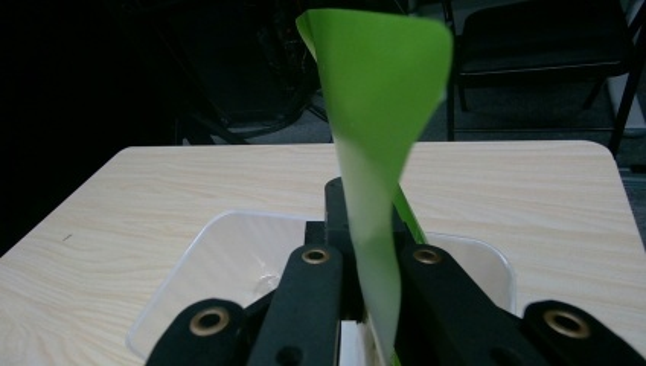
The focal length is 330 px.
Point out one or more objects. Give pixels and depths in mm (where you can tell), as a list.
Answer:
- tub [230,260]: 310 mm
- bag [377,153]

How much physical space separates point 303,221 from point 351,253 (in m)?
0.18

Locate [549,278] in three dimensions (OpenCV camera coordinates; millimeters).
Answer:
(181, 76, 263)

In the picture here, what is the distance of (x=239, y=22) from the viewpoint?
1.41m

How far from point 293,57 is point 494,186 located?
168.0 centimetres

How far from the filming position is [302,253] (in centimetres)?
7.4

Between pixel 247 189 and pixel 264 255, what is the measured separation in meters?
0.16

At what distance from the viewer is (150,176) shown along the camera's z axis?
1.875 feet

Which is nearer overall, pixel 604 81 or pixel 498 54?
pixel 498 54

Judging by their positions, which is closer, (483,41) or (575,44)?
(575,44)

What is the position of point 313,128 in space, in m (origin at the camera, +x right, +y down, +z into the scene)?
(-0.049, -0.286, 1.765)

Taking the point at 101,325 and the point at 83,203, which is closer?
the point at 101,325

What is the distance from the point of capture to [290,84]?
1806 mm

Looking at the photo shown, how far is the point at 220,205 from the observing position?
0.46 meters

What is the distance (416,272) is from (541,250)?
0.898ft

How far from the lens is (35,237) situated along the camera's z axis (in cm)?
54.0

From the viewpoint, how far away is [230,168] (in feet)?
1.69

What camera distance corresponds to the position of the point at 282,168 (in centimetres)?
47.6
